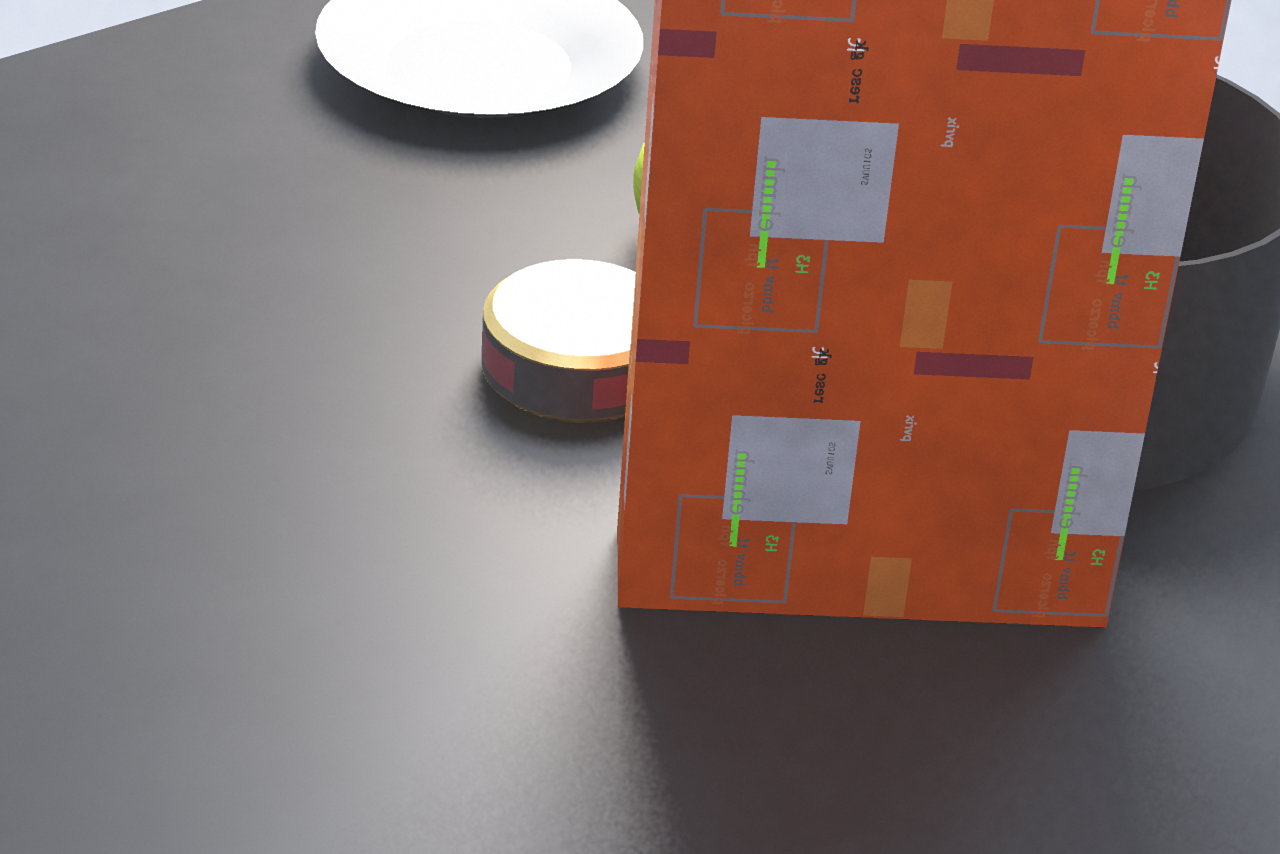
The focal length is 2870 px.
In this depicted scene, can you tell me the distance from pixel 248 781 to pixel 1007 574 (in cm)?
30.8

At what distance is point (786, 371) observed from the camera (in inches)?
42.24

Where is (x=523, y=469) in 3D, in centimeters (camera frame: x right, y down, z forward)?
(-4.9, 1.8, 121.0)

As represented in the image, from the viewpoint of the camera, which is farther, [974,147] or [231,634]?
[231,634]

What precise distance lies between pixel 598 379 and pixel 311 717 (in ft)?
0.734

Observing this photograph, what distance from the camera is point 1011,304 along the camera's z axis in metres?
1.057

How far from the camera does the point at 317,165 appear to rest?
1405mm

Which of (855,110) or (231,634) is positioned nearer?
(855,110)

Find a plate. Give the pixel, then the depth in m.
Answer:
(481,51), 1.503 m

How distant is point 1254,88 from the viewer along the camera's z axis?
129.38 inches

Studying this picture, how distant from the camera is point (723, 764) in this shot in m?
1.066

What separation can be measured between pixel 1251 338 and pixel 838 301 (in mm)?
240

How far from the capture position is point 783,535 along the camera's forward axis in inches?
43.99

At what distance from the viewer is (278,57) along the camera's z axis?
1492mm

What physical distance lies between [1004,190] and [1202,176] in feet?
1.037

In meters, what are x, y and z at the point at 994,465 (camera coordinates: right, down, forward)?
(0.136, 0.015, 1.099)

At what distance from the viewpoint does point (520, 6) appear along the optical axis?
1.535 metres

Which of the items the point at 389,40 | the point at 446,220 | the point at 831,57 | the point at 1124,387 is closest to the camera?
the point at 831,57
